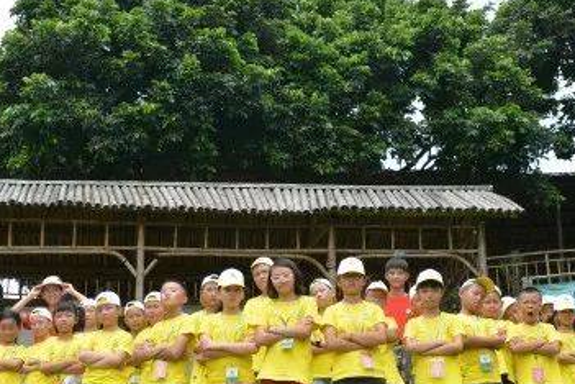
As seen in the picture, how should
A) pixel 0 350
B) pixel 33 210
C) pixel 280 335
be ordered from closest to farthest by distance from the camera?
pixel 280 335, pixel 0 350, pixel 33 210

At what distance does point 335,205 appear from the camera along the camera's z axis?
13577 mm

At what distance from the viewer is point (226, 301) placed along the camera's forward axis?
637 centimetres

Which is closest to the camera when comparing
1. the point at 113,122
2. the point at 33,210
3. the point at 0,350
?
the point at 0,350

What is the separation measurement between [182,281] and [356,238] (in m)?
3.54

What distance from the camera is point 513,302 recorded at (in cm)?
787

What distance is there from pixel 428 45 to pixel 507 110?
7.97ft

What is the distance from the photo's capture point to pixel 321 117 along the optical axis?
702 inches

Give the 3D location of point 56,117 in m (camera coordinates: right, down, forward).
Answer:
(-4.02, -1.29, 16.32)

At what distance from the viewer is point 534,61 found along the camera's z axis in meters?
19.9

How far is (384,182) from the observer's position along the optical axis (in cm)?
1901

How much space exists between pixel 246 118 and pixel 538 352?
36.3 ft

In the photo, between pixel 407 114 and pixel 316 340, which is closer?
pixel 316 340

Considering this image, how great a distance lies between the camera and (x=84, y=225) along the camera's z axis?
14.1 meters

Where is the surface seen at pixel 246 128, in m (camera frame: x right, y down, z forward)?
(-0.78, -1.20, 17.82)

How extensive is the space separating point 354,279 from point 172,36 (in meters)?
12.1

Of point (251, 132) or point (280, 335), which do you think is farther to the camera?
point (251, 132)

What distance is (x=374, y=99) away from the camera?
18440 millimetres

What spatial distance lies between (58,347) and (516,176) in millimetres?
13219

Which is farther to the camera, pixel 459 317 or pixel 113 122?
pixel 113 122

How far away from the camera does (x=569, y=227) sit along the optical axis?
20707 mm

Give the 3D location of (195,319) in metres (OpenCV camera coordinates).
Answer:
(-0.64, 0.89, 6.50)

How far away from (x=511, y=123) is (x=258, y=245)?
6435 mm
